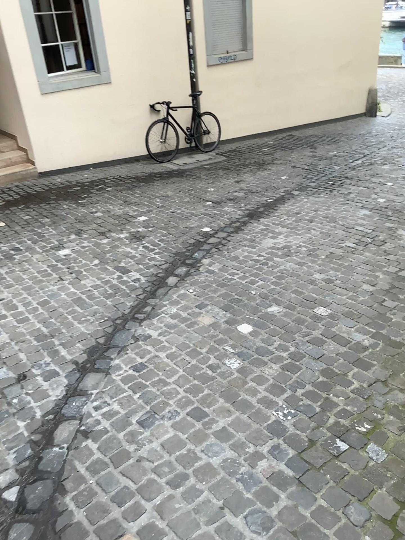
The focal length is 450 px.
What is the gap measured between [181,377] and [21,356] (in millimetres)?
1015

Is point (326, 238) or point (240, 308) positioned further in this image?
point (326, 238)

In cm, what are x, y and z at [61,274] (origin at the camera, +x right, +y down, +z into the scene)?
(-117, 8, 374)

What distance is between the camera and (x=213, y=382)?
240 centimetres

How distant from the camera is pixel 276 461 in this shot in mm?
1870

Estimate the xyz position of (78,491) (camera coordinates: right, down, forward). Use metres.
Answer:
(-0.50, 0.93, 1.83)

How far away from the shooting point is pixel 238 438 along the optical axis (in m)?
2.01

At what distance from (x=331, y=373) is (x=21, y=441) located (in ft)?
5.22

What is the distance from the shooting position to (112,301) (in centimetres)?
332

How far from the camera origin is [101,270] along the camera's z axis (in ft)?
12.5

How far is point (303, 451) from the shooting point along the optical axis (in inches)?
75.3

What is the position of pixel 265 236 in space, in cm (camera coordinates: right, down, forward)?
(62, -27, 432)

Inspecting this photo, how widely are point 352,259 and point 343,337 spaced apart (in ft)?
3.92

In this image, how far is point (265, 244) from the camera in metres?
4.14

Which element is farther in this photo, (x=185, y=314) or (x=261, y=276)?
(x=261, y=276)

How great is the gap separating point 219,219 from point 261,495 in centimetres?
329

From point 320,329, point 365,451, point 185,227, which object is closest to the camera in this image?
point 365,451

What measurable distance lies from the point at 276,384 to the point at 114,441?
0.86m

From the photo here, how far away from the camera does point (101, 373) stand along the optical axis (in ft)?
8.33

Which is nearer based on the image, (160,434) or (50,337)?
(160,434)

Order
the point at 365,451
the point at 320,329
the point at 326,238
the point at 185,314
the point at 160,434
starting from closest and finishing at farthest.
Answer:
the point at 365,451
the point at 160,434
the point at 320,329
the point at 185,314
the point at 326,238

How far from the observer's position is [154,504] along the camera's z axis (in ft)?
5.68

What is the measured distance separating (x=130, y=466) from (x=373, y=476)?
992 millimetres
